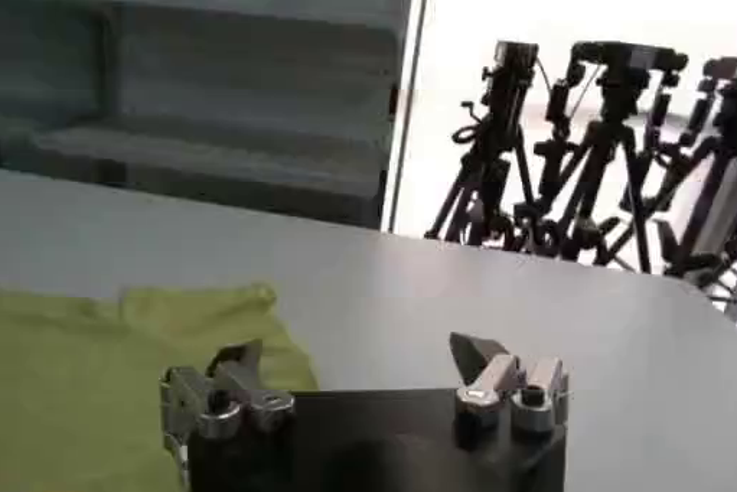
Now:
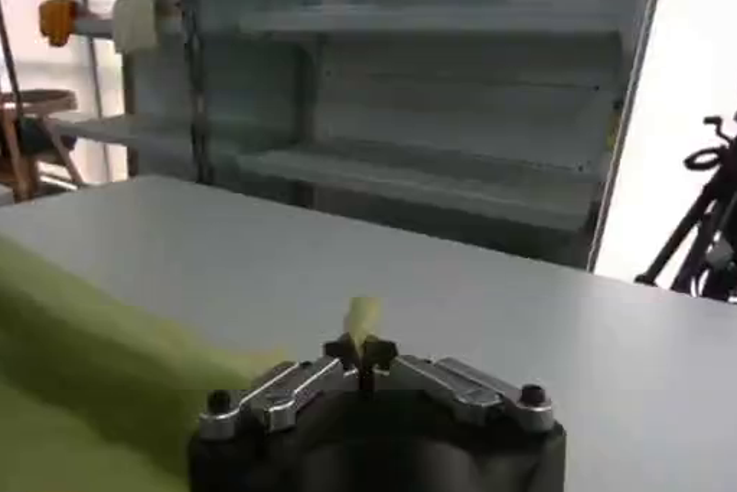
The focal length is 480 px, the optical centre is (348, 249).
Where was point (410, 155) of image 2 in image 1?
[223, 131]
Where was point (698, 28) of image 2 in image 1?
[455, 27]
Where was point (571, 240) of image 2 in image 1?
[366, 204]
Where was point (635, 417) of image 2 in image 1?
[392, 326]
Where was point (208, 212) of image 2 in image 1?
[7, 196]
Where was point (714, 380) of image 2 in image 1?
[446, 295]
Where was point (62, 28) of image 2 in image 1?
out of view
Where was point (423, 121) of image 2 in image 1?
[234, 98]
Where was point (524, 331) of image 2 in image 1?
[318, 277]
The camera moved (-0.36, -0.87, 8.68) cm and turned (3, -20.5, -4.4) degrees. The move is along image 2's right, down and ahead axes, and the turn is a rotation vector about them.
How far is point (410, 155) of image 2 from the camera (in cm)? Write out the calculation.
Match in image 1: (223, 131)
Lens distortion: small
With the camera's turn undone = (223, 131) rotated by (-3, 20.5, 4.4) degrees = (406, 158)
Parallax in x = 406 - 410 = -4 px, too small to triangulate
Depth by eye ≈ 136.6 cm
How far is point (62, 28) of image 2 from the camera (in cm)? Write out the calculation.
Match in image 1: out of view, so can't triangulate
Depth by eye ≈ 157.9 cm
